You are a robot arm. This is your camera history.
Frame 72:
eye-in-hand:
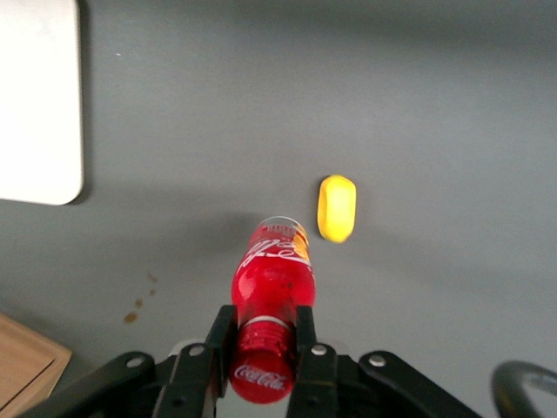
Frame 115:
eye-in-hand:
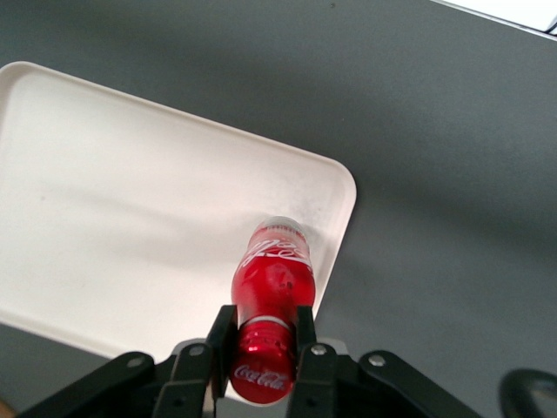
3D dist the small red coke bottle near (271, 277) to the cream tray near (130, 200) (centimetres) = 23.5
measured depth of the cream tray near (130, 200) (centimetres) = 34.7
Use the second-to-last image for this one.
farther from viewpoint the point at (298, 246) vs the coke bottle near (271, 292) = point at (298, 246)
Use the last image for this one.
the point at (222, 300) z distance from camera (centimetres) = 35.4
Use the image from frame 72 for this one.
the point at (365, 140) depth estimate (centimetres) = 41.6
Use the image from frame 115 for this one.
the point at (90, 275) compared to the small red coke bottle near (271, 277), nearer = small red coke bottle near (271, 277)
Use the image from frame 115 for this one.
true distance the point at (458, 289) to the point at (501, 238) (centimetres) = 6.9
